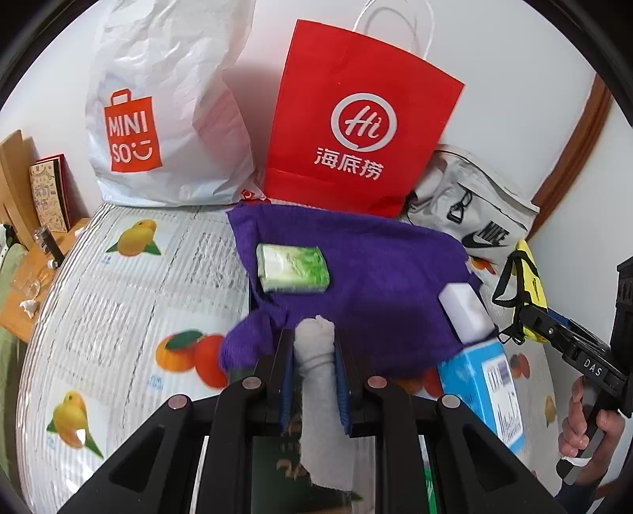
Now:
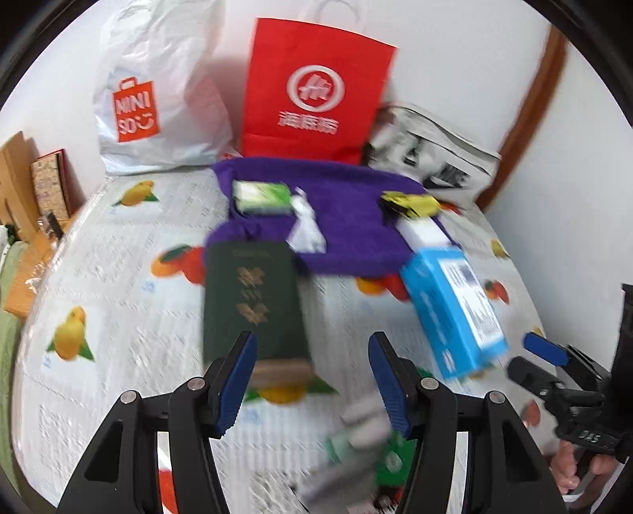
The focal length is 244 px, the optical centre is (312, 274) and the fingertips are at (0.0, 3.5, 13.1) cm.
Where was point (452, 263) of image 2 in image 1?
[492, 364]
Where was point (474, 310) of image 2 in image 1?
[504, 414]
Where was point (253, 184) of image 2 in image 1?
[280, 249]
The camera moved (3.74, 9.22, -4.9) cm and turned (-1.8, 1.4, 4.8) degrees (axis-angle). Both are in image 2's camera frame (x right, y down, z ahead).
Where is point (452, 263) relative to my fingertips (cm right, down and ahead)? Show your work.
Same point in image 1: (492, 364)
Lens distortion: too large to triangulate
Estimated depth ~ 26.7 cm
Right of the camera ~ 17.3 cm
Down from the camera ~ -1.4 cm
Offset = (right, down, depth) - fingertips = (17.3, -1.4, 26.7) - (0.0, 3.5, 13.1) = (17.3, -4.9, 13.6) cm
Between the fingers? no
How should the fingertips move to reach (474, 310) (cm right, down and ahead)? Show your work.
Same point in image 1: (504, 414)
Lens distortion: too large to triangulate
Estimated depth ~ 23.2 cm
Right of the camera ~ 18.5 cm
Down from the camera ~ 4.1 cm
Offset = (right, down, depth) - fingertips = (18.5, 4.1, 23.2) - (0.0, 3.5, 13.1) = (18.5, 0.6, 10.1) cm
Between the fingers? no
